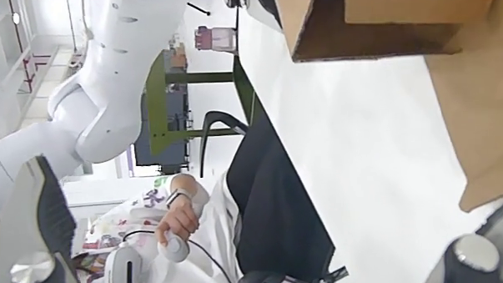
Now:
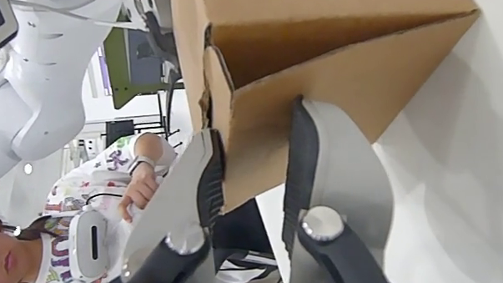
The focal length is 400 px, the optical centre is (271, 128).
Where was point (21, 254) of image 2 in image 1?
out of view
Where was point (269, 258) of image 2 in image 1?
out of view
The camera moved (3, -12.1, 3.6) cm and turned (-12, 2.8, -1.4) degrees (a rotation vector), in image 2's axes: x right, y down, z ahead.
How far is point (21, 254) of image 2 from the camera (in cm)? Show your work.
In image 1: out of view, so can't triangulate
Depth ≈ 88.6 cm
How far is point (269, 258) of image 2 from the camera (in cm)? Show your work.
In image 1: out of view, so can't triangulate
Depth ≈ 82.8 cm
